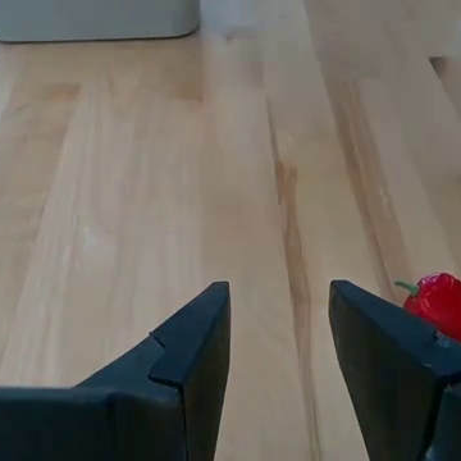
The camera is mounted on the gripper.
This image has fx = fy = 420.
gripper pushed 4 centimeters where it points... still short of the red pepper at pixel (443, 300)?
Yes.

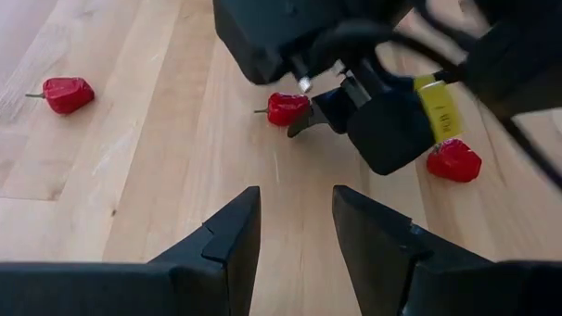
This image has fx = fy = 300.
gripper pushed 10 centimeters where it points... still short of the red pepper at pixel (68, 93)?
Yes.

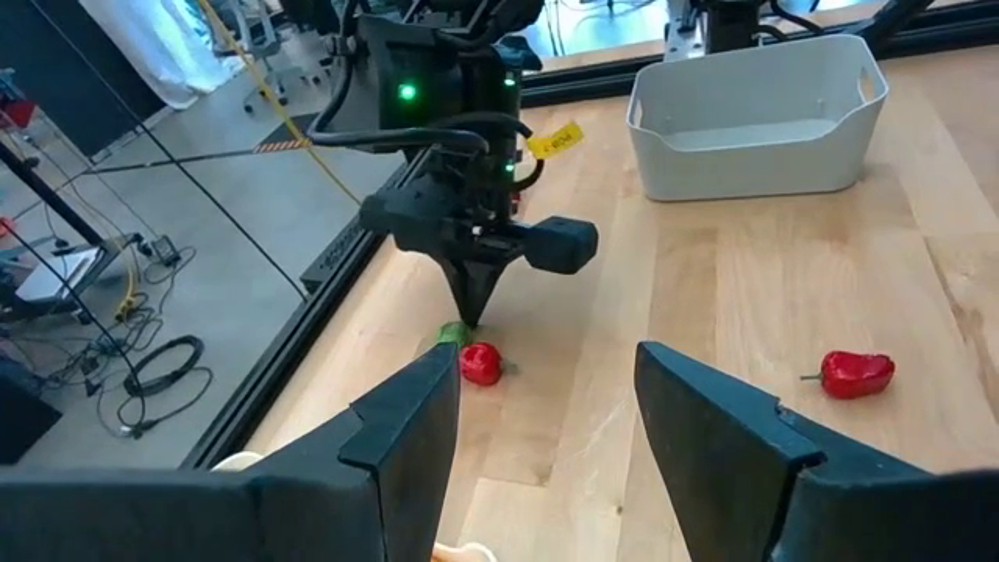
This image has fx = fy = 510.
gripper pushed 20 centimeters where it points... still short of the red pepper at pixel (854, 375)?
No.

